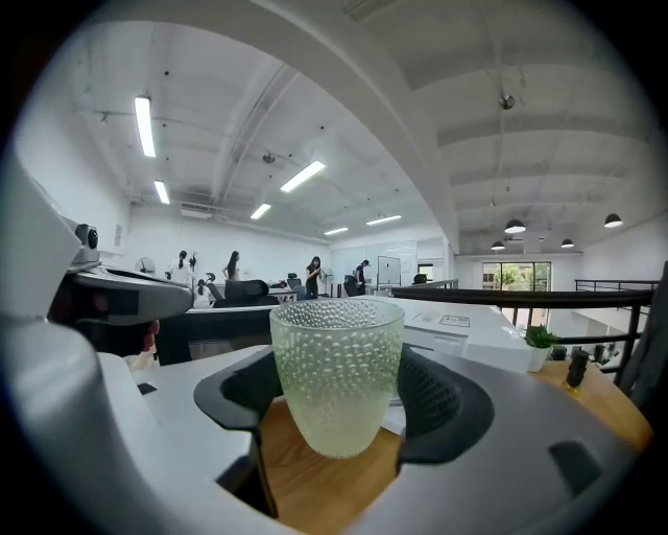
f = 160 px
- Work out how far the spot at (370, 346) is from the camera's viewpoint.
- 0.3 feet
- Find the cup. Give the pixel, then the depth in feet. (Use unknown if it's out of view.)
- (337, 366), 0.3 feet
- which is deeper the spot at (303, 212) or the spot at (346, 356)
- the spot at (303, 212)
